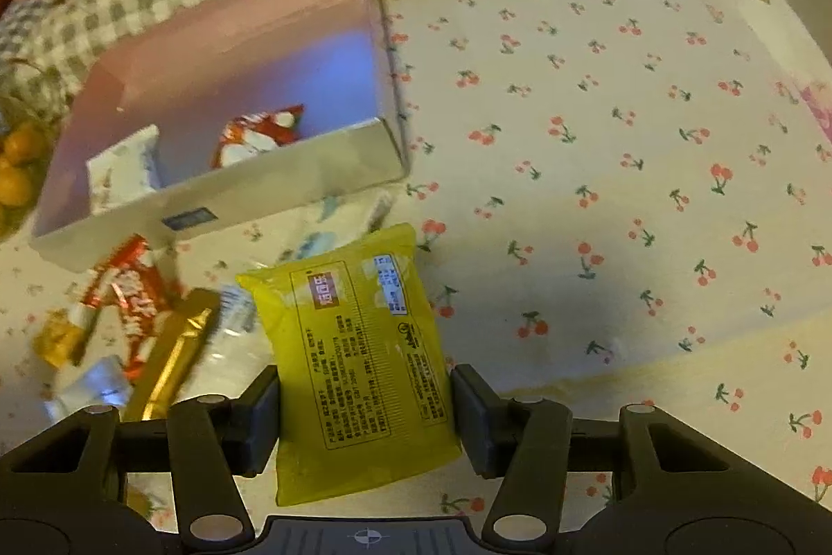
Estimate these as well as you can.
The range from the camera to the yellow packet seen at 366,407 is 12.5 centimeters.
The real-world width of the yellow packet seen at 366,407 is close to 4.2 centimeters.
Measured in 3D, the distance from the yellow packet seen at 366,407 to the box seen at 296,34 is 32.9 centimeters.
